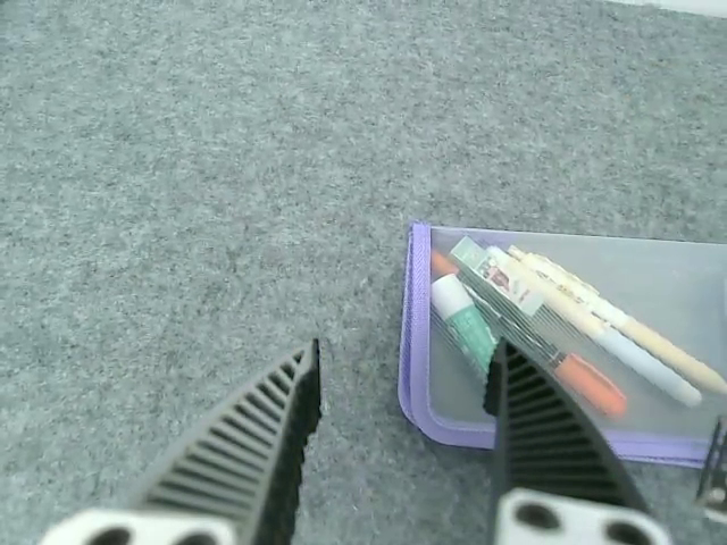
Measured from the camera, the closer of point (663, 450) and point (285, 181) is point (663, 450).
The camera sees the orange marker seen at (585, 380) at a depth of 0.288 m.
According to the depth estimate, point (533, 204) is 0.337 m from the camera.
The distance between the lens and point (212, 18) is 0.384 m.
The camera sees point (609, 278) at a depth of 0.319 m.
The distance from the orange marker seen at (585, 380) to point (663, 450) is 0.053 m.
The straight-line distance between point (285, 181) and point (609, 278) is 0.212 m.
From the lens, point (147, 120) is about 0.341 m away.
